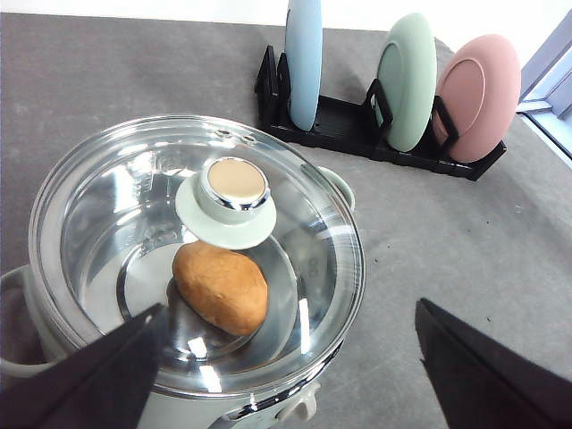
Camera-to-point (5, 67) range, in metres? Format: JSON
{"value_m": 0.524}
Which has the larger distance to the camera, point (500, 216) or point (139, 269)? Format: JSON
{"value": "point (500, 216)"}
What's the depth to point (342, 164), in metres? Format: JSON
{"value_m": 0.641}
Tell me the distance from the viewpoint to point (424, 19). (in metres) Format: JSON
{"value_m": 0.561}
